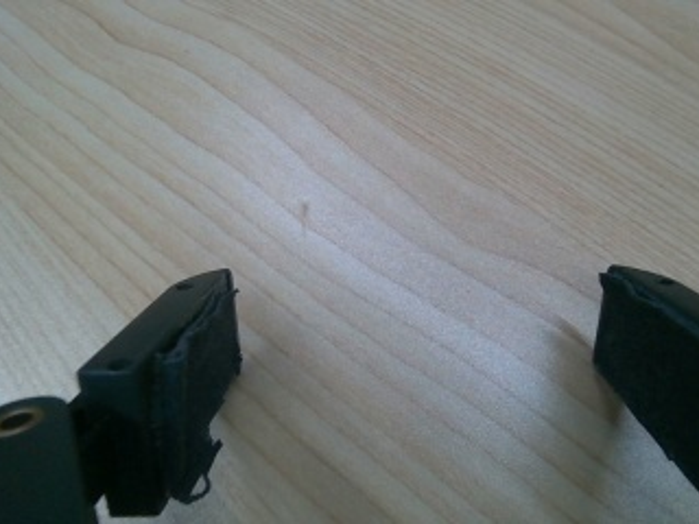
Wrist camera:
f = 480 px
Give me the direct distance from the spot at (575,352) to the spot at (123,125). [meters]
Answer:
0.136m.
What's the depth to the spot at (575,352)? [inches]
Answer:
4.0in.
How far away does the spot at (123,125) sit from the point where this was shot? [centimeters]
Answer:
14.1cm.
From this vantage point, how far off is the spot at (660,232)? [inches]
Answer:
4.5in.
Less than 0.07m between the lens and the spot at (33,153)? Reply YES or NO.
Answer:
NO.
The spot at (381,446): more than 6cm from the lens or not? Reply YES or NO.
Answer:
YES.
